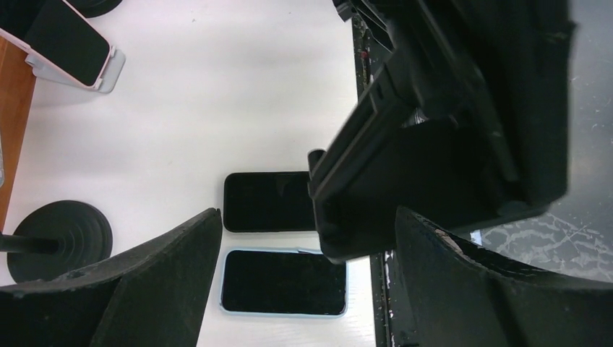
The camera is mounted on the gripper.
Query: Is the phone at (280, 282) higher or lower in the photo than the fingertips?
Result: In the photo, the phone at (280, 282) appears lower than the fingertips.
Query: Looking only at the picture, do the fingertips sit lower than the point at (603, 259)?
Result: No.
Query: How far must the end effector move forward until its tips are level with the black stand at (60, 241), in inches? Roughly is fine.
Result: About 4in.
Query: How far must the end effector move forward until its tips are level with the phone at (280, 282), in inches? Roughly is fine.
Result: About 2in.
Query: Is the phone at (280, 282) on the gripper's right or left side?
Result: Looks like left.
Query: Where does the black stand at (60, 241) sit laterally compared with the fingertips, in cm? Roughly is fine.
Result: Maybe 29cm left.
